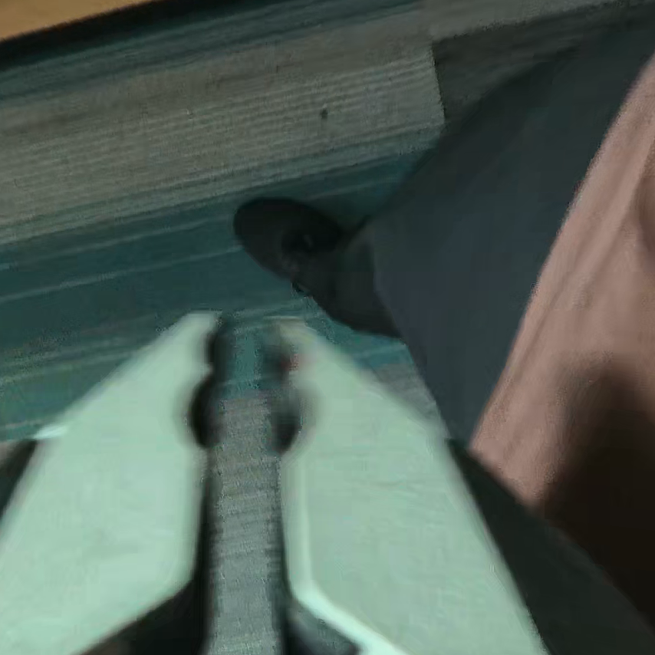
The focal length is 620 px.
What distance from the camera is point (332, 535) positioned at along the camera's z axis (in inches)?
3.05

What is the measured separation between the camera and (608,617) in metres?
0.07

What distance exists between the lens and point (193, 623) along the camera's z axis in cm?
6.9

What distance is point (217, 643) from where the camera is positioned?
37.05 inches

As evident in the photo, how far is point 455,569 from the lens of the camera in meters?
0.07

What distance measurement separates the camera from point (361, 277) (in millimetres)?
522

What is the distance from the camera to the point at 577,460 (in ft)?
0.45

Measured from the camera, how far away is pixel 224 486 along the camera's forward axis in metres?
0.95
